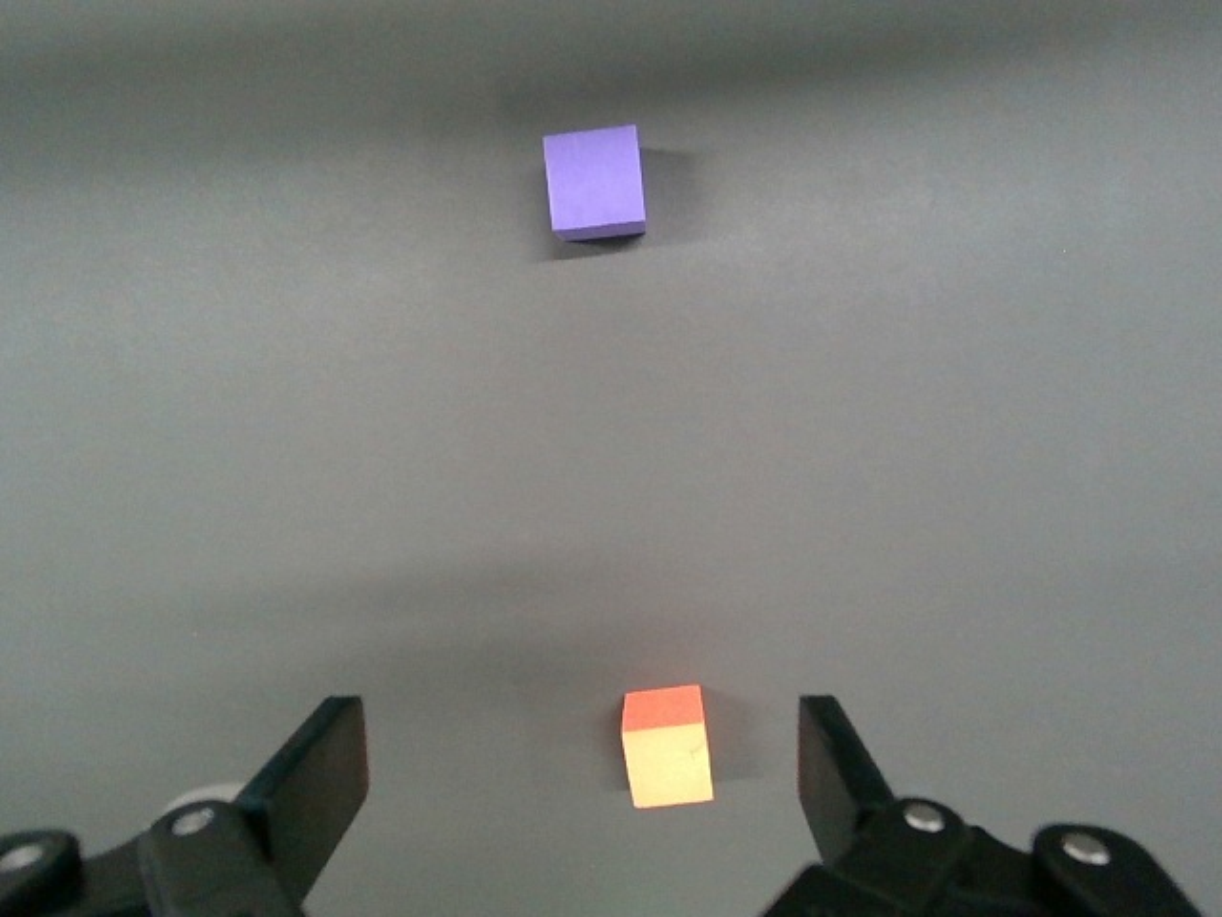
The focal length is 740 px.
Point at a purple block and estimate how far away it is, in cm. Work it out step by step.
Location: (596, 191)
Edge pixels: (589, 131), (601, 237)
Apparent size = √((601 − 589)² + (237 − 131)²) = 107 px
True size ≈ 6.7 cm
Distance = focal length × true size ÷ apparent size = 740 × 6.7 ÷ 107 = 46.3 cm
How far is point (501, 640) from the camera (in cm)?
59.6
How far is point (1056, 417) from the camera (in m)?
0.54
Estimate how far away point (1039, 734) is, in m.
0.58
